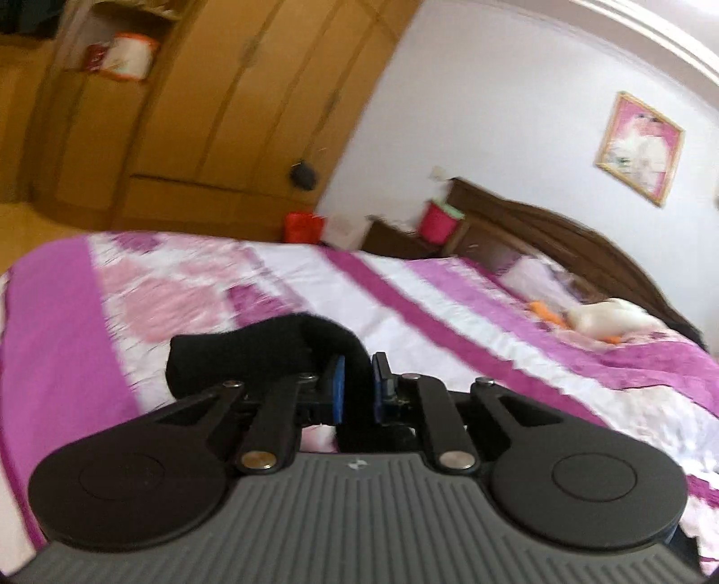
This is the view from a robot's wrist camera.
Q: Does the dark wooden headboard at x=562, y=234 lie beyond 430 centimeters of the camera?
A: Nope
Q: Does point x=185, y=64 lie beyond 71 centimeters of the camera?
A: Yep
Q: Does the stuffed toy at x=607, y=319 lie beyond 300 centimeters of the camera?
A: Nope
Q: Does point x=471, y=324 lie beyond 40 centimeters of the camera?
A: Yep
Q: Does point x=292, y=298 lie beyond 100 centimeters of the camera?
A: Nope
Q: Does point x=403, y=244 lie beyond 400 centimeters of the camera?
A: Nope
